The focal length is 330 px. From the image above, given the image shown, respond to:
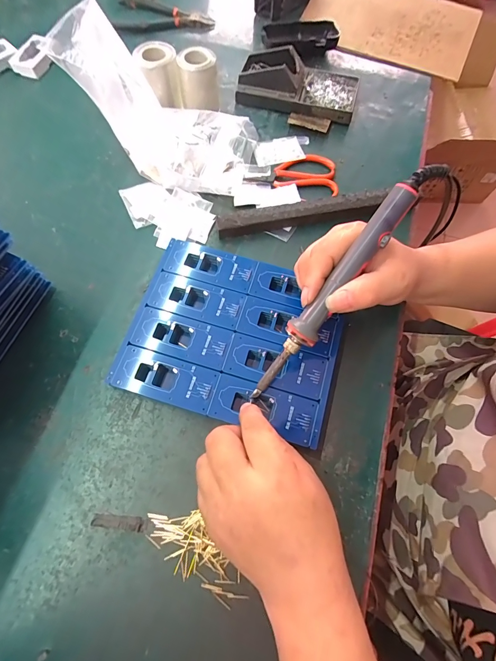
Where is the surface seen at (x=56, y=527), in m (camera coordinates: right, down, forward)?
(-0.155, 0.159, 0.268)

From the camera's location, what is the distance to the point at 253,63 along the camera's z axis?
1.511 ft

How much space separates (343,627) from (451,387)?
0.856ft

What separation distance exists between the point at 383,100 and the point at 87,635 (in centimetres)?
66.6

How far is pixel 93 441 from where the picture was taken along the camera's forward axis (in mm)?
294

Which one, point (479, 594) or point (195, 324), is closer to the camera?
point (479, 594)

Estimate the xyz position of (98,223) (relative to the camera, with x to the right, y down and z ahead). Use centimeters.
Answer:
(-17.2, -12.2, 38.1)

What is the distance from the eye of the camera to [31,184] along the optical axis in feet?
1.308

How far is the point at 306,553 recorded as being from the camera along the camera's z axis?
8.10 inches

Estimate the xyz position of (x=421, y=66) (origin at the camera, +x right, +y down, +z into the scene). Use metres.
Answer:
(0.257, -0.391, 0.492)

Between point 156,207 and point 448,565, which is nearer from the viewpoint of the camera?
point 448,565

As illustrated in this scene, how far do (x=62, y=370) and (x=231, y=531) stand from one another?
215 mm

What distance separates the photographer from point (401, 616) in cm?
35.4

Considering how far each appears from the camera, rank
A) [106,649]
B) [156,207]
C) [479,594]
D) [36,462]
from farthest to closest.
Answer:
[156,207] > [36,462] > [106,649] > [479,594]

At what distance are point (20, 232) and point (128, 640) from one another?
1.300ft

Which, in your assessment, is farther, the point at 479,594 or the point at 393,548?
the point at 393,548

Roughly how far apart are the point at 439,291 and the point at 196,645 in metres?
0.354

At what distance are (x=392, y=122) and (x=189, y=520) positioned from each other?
1.733 ft

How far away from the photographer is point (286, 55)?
1.462 feet

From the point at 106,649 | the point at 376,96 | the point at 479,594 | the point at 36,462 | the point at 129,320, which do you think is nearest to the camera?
the point at 479,594

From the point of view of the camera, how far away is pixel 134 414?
0.996 feet

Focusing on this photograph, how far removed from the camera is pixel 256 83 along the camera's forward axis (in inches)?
17.43

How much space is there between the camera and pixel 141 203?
38.6cm
